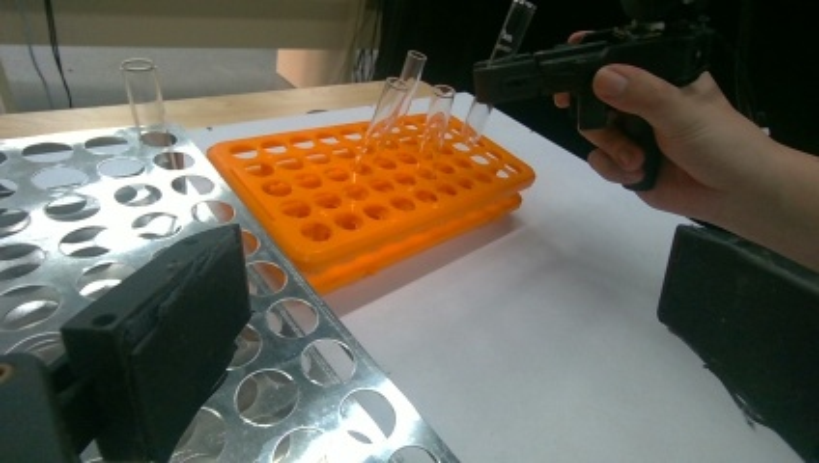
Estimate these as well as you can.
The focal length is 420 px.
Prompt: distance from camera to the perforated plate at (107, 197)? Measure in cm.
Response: It's roughly 18.0 cm from the lens.

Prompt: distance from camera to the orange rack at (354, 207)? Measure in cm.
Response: It's roughly 26.3 cm from the lens.

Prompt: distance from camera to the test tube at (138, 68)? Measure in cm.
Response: It's roughly 19.9 cm from the lens.

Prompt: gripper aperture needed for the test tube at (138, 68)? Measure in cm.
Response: I'd put it at 1.6 cm.

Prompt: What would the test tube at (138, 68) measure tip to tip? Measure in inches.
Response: About 1.7 in, I think.

